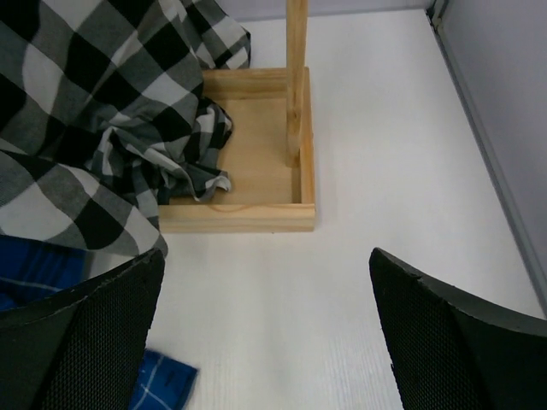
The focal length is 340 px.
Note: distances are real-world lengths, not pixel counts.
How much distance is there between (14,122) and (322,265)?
1.090ft

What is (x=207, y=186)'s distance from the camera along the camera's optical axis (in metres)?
0.428

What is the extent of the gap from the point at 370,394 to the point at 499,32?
19.97 inches

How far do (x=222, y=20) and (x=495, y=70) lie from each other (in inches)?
16.09

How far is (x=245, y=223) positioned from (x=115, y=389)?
0.309 metres

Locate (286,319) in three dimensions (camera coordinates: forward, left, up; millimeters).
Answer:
(387, -15, -129)

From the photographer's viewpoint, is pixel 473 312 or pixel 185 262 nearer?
pixel 473 312

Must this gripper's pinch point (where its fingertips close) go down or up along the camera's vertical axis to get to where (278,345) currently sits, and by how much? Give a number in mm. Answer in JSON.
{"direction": "down", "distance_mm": 134}

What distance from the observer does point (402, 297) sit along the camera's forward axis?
0.366 feet

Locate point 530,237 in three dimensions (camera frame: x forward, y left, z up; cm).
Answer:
(41.6, -32.3, -3.7)

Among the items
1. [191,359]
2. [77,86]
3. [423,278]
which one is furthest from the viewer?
[191,359]

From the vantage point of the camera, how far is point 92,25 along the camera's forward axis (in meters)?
0.301

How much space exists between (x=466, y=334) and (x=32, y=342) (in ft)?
0.304

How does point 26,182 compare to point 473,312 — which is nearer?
point 473,312

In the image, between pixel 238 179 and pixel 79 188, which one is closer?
pixel 79 188

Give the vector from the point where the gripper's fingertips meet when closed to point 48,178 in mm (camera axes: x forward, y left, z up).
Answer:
(75, 149, 40)

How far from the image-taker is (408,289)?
0.351 ft

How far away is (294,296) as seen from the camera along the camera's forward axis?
0.397 metres

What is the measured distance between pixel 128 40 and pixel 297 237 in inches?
11.38

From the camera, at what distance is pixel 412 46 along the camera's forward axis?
0.572 m

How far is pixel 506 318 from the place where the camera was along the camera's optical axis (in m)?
0.076

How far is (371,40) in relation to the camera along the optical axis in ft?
1.911

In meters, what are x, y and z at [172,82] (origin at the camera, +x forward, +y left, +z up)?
(0.402, 0.122, 0.151)

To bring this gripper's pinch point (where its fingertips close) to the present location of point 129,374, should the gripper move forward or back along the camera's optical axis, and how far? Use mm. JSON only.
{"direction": "back", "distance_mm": 37}

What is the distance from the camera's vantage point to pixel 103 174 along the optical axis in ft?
1.219

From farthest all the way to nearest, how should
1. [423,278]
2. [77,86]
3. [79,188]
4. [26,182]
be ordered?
1. [77,86]
2. [79,188]
3. [26,182]
4. [423,278]

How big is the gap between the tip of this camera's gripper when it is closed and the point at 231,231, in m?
0.288
